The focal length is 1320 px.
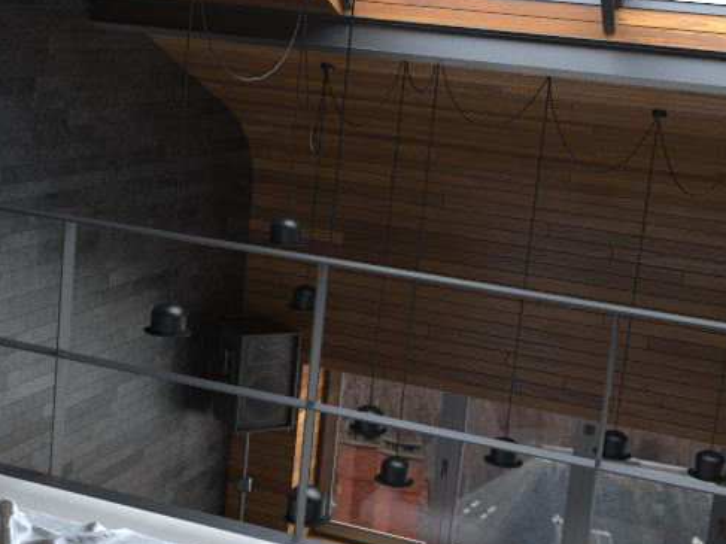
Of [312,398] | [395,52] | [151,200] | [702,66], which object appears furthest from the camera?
[151,200]

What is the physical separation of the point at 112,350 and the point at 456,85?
2.52 meters

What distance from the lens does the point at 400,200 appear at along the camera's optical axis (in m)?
8.86

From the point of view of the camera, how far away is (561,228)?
8518mm

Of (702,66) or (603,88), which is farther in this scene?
(603,88)

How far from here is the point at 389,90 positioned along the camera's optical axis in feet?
24.7

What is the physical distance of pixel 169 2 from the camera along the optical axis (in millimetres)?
6843

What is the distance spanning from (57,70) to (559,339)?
3.73m

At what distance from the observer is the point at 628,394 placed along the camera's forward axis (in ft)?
28.0

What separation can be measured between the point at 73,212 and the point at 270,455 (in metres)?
3.06

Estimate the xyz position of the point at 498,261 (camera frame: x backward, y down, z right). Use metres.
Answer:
(-8.69, -0.07, 0.89)

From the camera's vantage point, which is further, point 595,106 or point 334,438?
point 334,438

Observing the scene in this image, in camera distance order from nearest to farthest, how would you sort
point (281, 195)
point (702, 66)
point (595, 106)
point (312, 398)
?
point (312, 398) → point (702, 66) → point (595, 106) → point (281, 195)

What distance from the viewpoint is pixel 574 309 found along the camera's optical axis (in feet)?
28.1

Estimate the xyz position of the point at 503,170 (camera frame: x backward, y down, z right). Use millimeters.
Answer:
(-8413, -644, 887)

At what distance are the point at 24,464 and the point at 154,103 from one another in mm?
2208

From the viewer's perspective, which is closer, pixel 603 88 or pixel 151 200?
pixel 603 88

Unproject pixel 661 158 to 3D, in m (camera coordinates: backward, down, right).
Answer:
(-7.70, -0.66, 1.72)

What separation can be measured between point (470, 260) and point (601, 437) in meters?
4.87

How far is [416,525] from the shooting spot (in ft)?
31.8

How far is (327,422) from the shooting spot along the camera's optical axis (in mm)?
9792

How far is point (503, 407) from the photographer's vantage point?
933cm

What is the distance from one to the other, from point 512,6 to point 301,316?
354 cm
